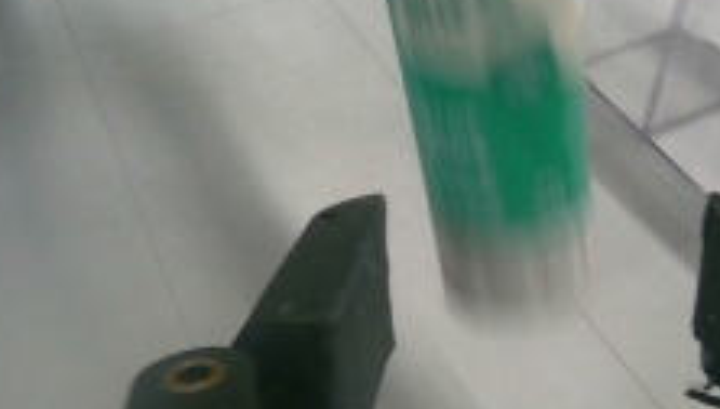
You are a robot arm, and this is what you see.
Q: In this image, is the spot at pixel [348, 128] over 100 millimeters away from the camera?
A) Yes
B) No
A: A)
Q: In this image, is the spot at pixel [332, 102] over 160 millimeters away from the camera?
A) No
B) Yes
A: B)
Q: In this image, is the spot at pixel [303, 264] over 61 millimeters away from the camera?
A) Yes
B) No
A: A)
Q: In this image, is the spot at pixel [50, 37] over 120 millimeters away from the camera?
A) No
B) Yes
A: B)
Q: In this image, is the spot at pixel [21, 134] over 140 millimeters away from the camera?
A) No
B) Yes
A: B)
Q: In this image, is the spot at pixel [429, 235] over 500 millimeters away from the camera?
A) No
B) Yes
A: A)
